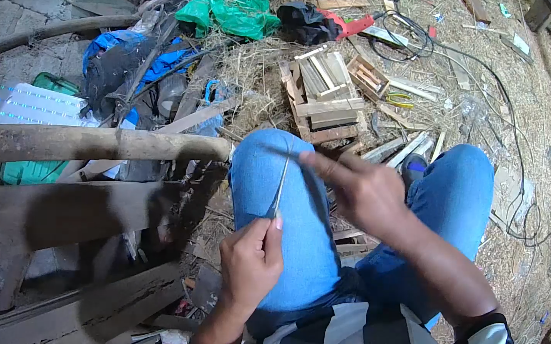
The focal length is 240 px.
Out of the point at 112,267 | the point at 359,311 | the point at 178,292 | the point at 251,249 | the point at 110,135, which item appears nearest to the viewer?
the point at 251,249

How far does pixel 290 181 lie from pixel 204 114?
54.5 centimetres

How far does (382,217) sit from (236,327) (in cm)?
24.7

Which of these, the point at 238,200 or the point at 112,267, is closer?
the point at 238,200

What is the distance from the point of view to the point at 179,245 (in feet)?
2.913

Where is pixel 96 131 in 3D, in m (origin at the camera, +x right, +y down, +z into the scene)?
(-0.417, -0.108, 0.438)

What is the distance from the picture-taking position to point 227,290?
0.913 feet

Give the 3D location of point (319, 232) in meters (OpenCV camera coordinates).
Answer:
(0.068, 0.092, 0.351)

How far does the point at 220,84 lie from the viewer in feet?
2.560

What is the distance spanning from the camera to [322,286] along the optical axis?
379 millimetres

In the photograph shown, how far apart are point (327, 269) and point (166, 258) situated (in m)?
0.721

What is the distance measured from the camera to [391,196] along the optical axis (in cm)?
27.0

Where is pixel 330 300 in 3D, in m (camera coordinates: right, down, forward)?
(0.108, 0.240, 0.394)

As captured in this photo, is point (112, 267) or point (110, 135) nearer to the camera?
point (110, 135)

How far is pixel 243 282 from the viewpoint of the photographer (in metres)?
0.262

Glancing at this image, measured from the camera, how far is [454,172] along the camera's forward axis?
29.8 cm

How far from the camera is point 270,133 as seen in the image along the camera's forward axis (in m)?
0.349

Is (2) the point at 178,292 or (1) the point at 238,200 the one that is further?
(2) the point at 178,292

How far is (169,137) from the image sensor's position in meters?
0.607

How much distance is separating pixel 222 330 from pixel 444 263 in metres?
0.322

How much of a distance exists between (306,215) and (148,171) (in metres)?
0.748

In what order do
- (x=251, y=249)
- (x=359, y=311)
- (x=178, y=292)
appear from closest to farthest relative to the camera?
(x=251, y=249) < (x=359, y=311) < (x=178, y=292)

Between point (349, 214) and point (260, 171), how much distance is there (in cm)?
13.1
